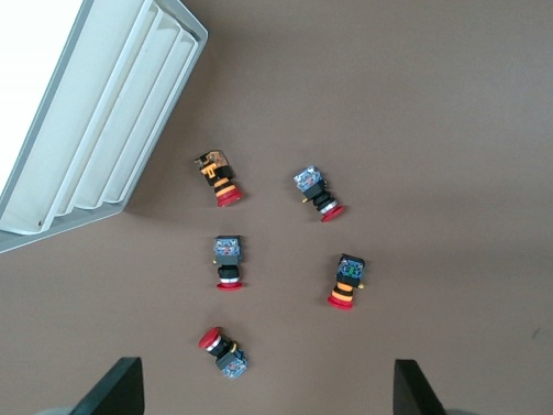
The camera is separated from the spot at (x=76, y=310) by 0.676 metres.
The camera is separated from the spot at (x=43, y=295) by 0.677 metres.
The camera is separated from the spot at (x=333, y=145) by 0.608 metres.
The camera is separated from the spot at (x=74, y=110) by 0.385 metres.
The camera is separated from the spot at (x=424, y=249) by 0.617 metres.
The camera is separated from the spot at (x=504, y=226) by 0.603 metres.
